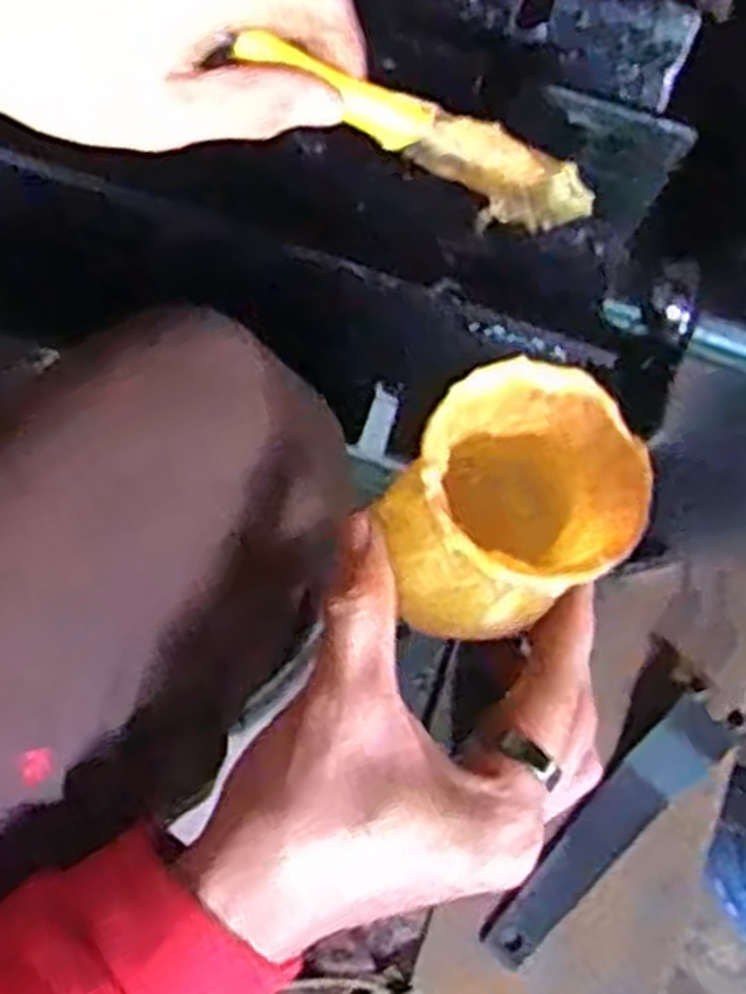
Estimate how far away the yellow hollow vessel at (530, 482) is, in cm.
30.4
